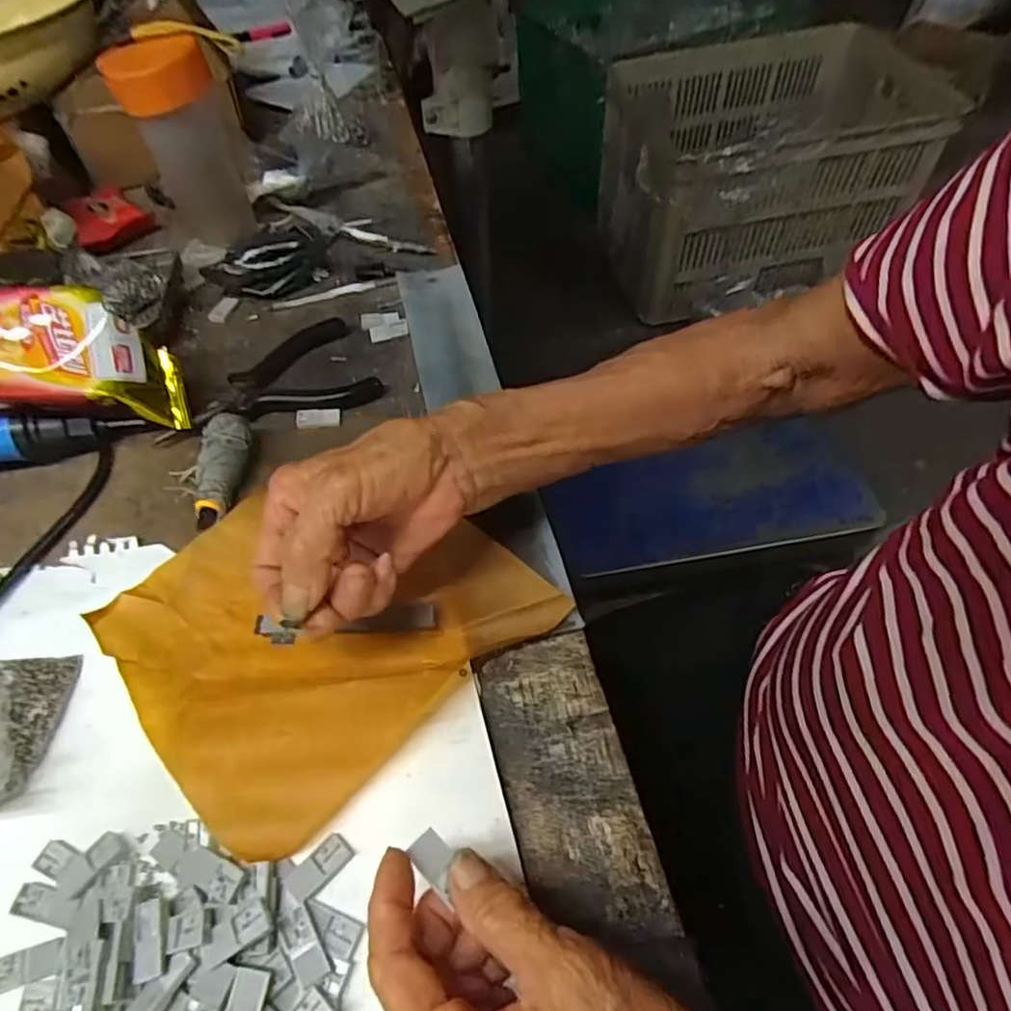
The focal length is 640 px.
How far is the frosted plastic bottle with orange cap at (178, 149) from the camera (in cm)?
52.0
